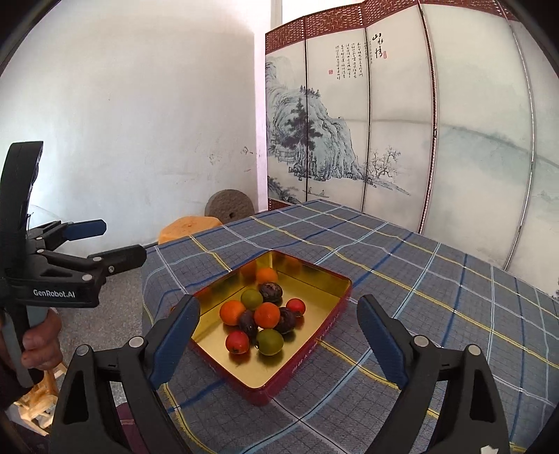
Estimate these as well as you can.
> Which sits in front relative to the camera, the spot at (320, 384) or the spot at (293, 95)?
The spot at (320, 384)
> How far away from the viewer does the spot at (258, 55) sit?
1445 mm
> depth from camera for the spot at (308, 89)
1280 mm
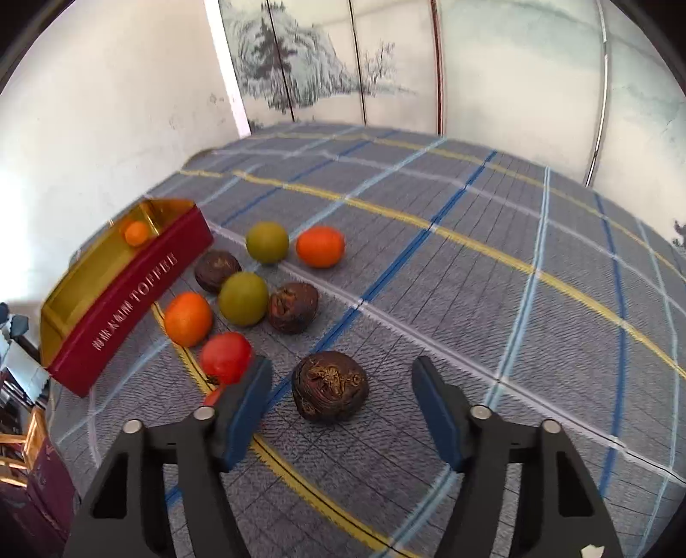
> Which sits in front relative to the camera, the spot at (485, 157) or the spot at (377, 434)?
The spot at (377, 434)
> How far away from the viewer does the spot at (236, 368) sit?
135 mm
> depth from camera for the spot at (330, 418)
118 mm
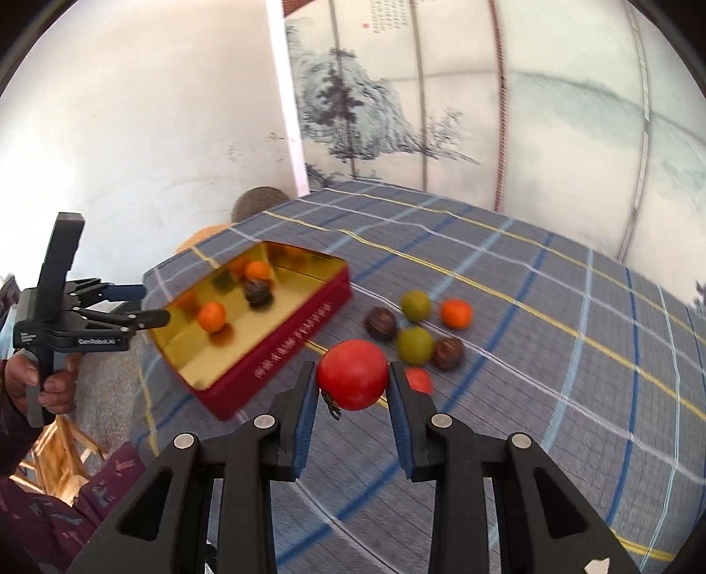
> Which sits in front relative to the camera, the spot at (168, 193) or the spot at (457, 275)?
The spot at (457, 275)
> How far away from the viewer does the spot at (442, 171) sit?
1063 mm
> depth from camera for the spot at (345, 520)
153 mm
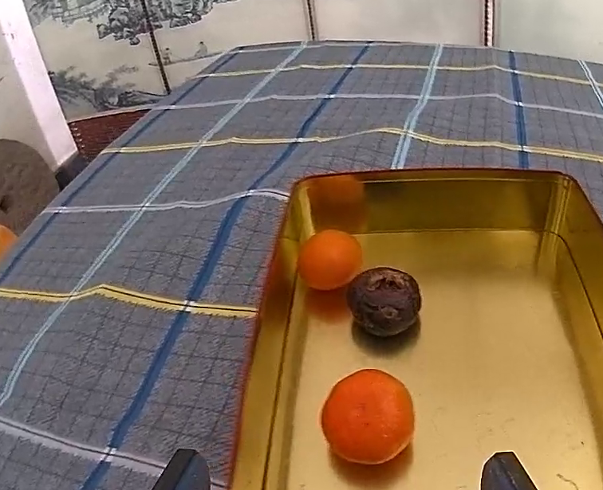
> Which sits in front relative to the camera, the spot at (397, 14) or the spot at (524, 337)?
The spot at (524, 337)
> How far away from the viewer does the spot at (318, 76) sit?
597 mm
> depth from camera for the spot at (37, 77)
1534 mm
